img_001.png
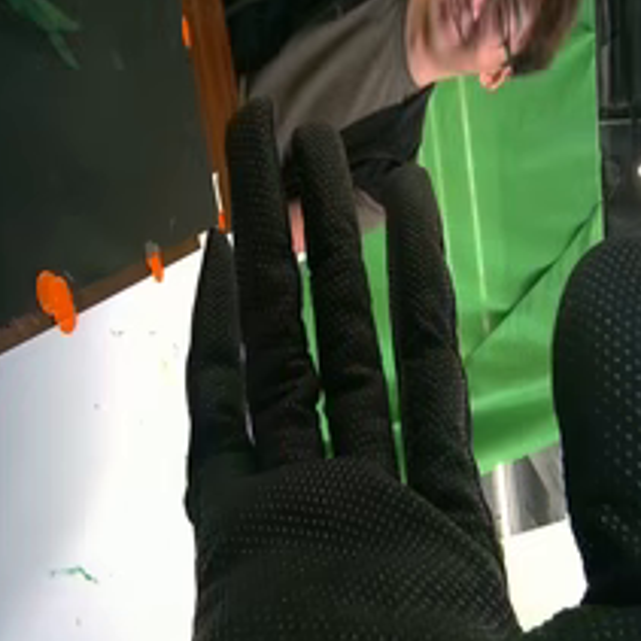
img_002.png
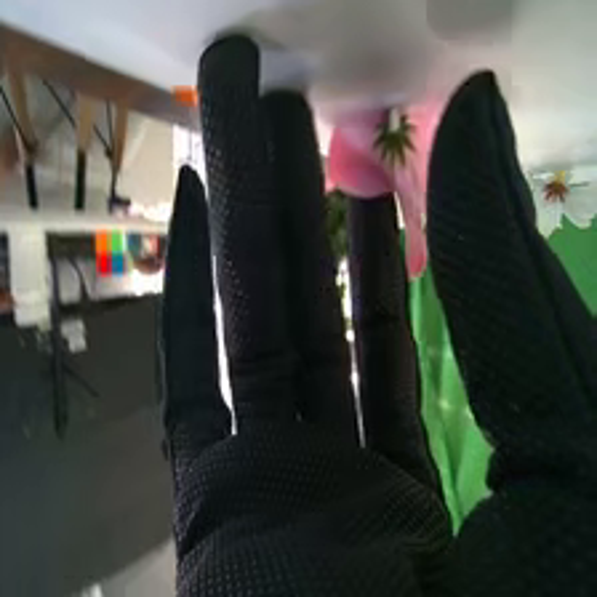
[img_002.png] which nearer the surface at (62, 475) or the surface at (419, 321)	The surface at (62, 475).
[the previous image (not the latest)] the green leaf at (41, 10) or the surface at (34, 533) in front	The surface at (34, 533).
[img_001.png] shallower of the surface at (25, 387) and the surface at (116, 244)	The surface at (25, 387).
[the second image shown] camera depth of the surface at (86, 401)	0.586 m.
